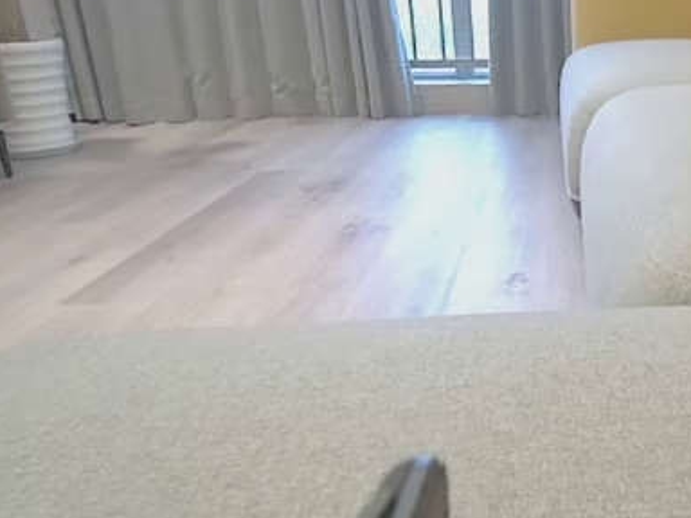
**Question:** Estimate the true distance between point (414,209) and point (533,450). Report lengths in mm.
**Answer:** 2032 mm

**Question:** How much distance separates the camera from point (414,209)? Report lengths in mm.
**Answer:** 2340 mm

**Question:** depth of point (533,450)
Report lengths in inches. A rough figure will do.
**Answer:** 13 in

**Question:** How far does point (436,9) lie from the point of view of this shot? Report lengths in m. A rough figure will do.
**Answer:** 3.90 m

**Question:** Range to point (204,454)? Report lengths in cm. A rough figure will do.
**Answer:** 37 cm

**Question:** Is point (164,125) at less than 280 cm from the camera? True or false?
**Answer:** false

